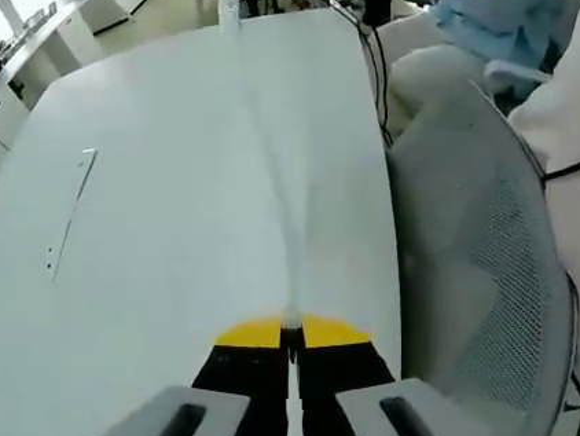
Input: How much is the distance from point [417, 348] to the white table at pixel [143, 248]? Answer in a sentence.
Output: That's roughly 39.7 cm.
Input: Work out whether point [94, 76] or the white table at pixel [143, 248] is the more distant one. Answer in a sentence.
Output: I'd go with point [94, 76].
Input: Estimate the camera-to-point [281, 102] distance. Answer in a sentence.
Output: I'd say 48.3 cm.
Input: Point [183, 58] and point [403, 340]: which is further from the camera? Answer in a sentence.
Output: Point [183, 58] is deeper.
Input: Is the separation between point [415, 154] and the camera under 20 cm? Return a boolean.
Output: false
